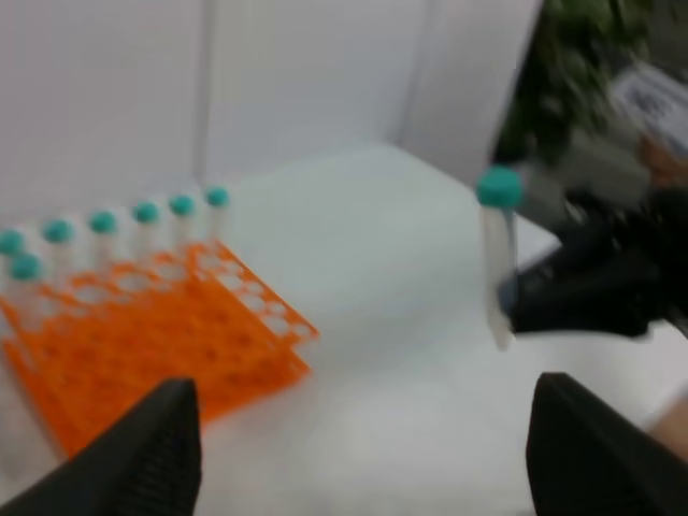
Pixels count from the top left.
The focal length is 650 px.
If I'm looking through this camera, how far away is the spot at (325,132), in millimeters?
913 mm
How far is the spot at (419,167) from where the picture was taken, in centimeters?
99.6 cm
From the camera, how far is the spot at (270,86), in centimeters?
79.2 cm
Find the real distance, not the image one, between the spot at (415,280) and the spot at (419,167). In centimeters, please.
31.3 cm
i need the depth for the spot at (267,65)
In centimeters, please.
76.9 cm
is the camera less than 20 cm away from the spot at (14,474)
no
